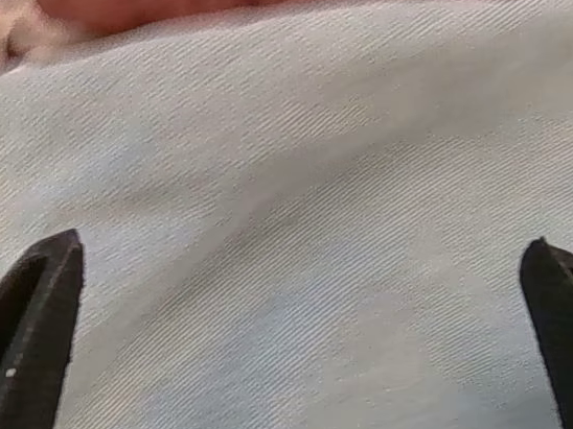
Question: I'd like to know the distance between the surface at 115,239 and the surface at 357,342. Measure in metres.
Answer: From the surface at 115,239 to the surface at 357,342 it is 0.067 metres.

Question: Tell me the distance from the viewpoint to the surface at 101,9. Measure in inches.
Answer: From the lens, the surface at 101,9 is about 7.5 inches away.

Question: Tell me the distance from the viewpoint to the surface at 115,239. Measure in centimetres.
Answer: The range from the camera to the surface at 115,239 is 17.1 centimetres.

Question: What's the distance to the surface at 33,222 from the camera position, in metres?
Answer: From where the picture was taken, the surface at 33,222 is about 0.170 metres away.

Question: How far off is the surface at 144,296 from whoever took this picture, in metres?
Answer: The distance between the lens and the surface at 144,296 is 0.169 metres.

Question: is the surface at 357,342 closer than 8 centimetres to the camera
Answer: No

